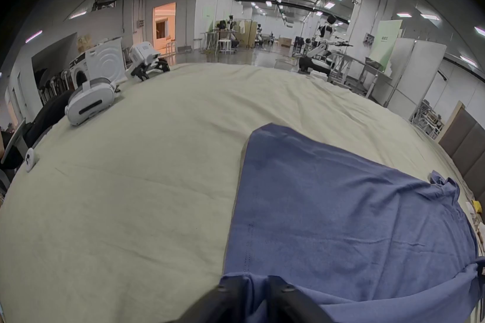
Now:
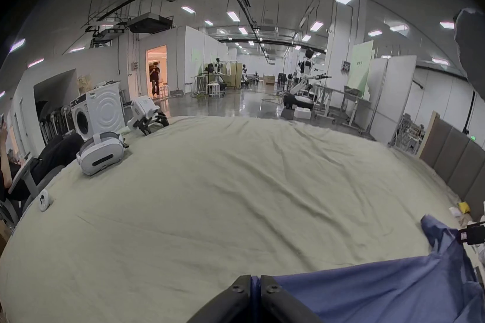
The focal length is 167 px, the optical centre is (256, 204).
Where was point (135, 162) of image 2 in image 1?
[126, 106]
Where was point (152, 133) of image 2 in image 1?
[150, 78]
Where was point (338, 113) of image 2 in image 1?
[356, 84]
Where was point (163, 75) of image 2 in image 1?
[171, 32]
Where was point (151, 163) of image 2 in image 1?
[143, 104]
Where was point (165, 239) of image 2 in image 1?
[140, 183]
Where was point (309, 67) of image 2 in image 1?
[329, 32]
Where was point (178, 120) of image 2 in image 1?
[180, 67]
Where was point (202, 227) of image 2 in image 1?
[189, 169]
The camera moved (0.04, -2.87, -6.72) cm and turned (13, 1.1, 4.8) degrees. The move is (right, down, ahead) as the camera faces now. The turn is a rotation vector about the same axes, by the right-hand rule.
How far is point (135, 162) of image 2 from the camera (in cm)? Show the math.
In image 1: (126, 106)
Lens distortion: too large to triangulate
Depth ≈ 39.0 cm
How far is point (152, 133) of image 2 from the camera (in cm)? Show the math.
In image 1: (150, 78)
Lens distortion: too large to triangulate
Depth ≈ 58.3 cm
